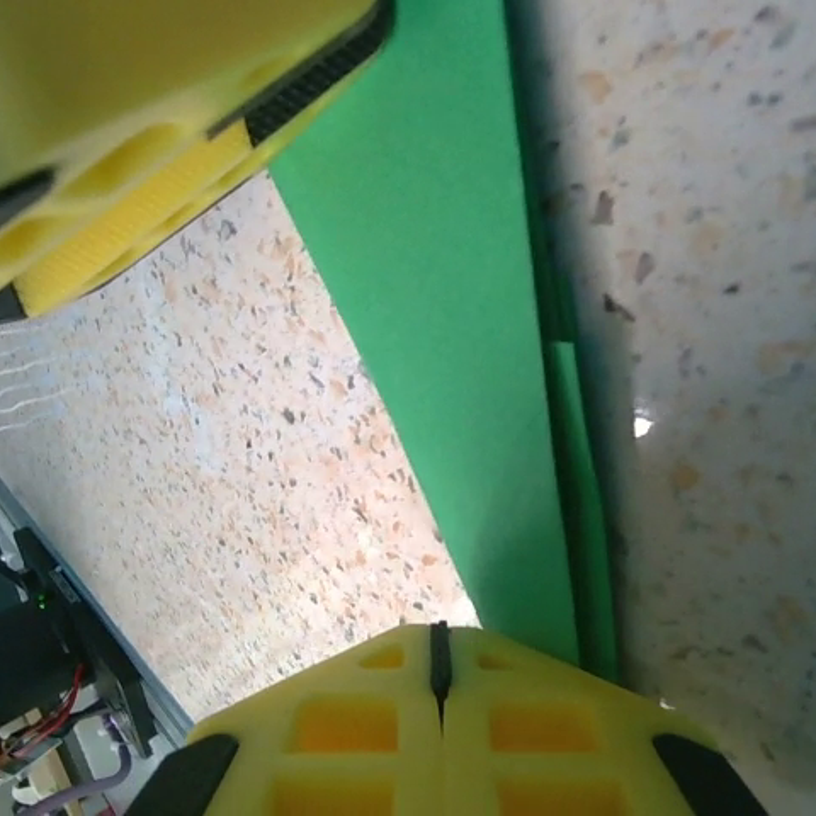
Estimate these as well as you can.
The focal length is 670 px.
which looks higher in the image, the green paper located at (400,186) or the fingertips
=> the green paper located at (400,186)
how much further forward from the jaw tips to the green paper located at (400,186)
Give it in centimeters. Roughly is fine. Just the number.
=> 2
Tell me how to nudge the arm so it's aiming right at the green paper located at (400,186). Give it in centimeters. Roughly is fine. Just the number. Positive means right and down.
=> (-1, -6)
